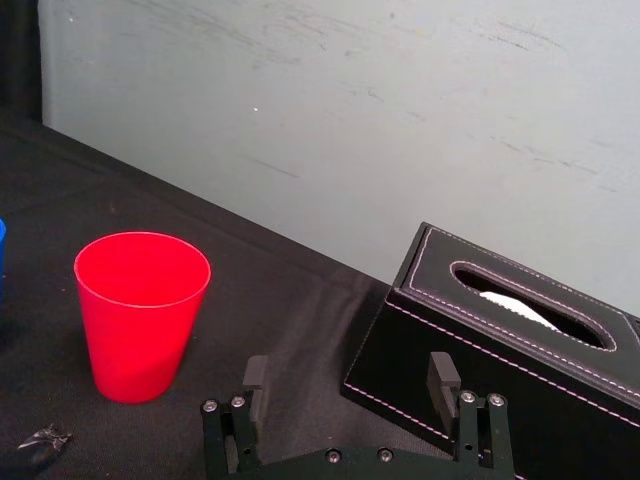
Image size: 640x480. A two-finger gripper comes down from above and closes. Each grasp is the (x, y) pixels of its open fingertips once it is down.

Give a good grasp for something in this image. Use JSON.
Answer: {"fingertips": [[50, 304], [221, 311]]}

